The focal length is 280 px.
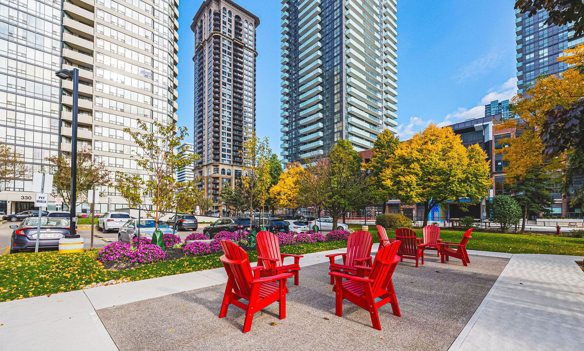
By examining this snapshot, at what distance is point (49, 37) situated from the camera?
44344 mm

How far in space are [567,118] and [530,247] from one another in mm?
11575

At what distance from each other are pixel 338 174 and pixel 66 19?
5469 centimetres

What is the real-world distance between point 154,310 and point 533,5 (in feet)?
27.3

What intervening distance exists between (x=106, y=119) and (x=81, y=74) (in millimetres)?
7657

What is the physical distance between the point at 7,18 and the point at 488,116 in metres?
83.0

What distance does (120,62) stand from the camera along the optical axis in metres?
49.2

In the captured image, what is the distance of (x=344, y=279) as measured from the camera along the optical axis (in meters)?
6.77

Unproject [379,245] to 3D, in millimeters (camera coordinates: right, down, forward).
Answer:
(3806, 3067, 11992)

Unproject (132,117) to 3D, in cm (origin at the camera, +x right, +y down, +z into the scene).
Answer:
(-2897, -1053, 4997)

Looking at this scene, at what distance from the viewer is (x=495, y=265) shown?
8586mm

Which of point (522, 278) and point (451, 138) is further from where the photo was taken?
point (451, 138)

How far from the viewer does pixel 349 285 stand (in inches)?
177

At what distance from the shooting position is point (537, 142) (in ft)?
45.3

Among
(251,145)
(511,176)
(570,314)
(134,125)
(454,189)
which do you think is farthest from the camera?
(134,125)

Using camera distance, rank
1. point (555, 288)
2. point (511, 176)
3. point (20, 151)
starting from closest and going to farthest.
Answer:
1. point (555, 288)
2. point (511, 176)
3. point (20, 151)

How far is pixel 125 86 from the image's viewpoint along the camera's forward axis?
4938cm

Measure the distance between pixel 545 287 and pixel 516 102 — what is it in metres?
14.1

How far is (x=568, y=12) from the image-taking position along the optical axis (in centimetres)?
456

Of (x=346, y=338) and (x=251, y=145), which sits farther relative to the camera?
(x=251, y=145)

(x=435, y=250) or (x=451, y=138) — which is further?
(x=451, y=138)

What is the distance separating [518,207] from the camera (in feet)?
71.6

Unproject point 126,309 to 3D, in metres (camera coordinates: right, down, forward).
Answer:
(-2.79, 2.25, 4.65)
